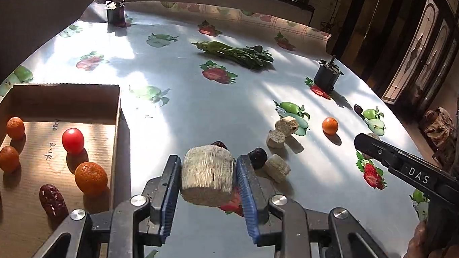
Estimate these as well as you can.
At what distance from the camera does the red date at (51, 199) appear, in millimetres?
Around 139 millimetres

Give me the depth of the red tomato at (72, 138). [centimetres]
Around 19.9 centimetres

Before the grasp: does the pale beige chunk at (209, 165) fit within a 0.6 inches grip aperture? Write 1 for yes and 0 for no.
0

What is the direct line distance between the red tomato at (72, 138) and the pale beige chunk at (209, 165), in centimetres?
Around 18.4 centimetres

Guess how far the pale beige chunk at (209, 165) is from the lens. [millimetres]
Around 105 millimetres

